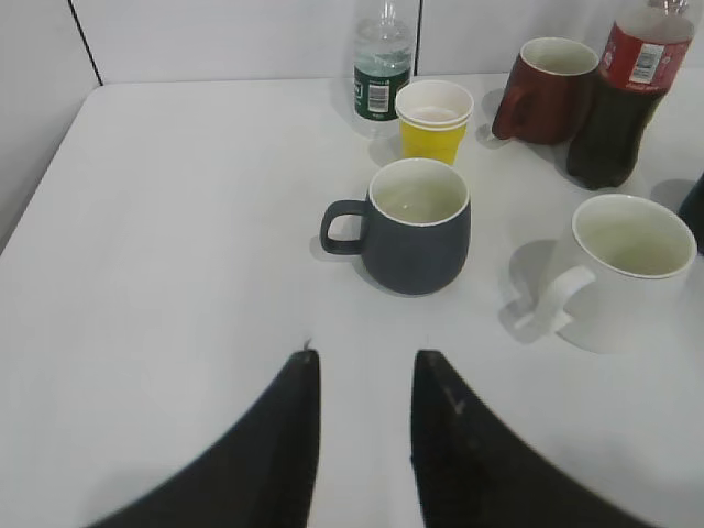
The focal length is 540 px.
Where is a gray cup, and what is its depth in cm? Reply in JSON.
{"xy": [418, 226], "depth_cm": 38.5}
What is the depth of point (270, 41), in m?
0.65
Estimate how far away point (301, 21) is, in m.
0.63
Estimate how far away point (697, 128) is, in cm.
59.8
